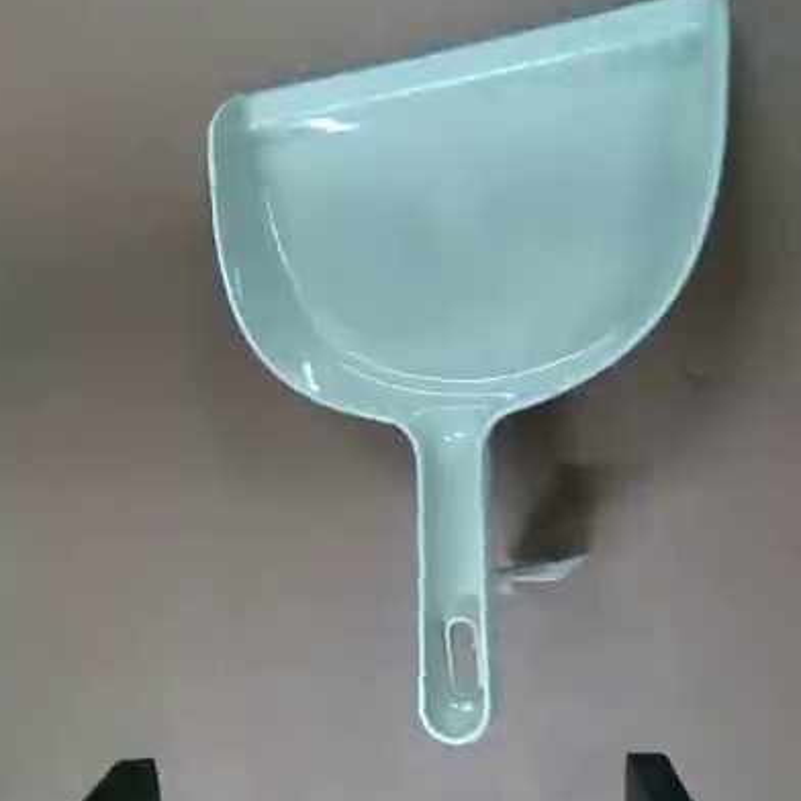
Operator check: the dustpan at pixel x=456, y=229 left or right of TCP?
Right.
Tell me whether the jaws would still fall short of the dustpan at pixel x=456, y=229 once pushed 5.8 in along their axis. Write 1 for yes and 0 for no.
1
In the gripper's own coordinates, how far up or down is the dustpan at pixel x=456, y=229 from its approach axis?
Up by 5.8 in.
